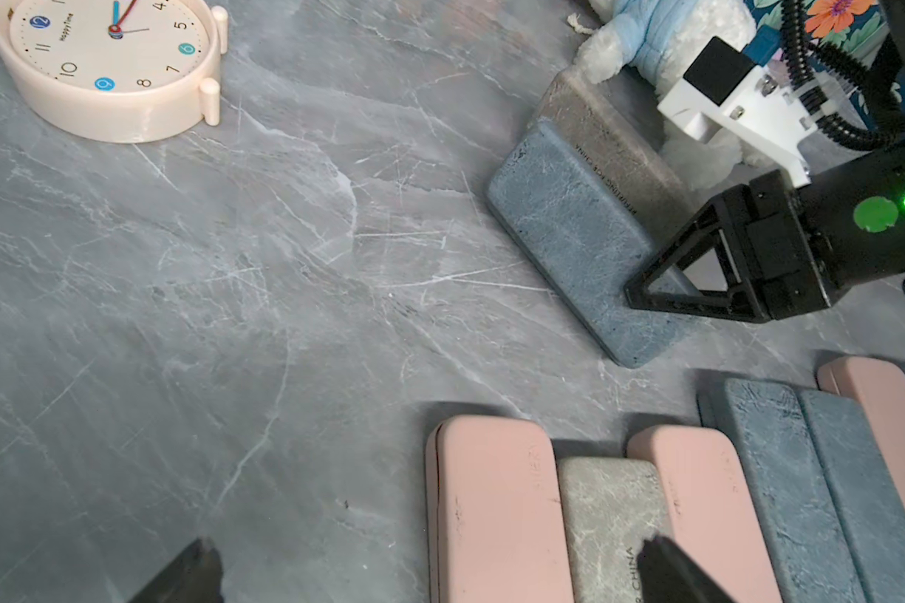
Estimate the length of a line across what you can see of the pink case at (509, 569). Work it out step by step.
Real size ≈ 7.0 cm
Opposite edges: (431, 572), (568, 567)
Apparent size = √((568 − 431)² + (572 − 567)²) = 137 px
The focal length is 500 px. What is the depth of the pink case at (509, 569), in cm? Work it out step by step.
Distance from the camera = focal length × real size ÷ apparent size = 500 × 7.0 ÷ 137 = 25.5 cm
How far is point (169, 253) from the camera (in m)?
0.296
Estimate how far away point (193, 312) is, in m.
0.284
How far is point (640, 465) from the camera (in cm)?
28.8
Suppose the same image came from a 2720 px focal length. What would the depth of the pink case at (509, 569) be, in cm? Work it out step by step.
Distance from the camera = focal length × real size ÷ apparent size = 2720 × 7.0 ÷ 137 = 139.0 cm
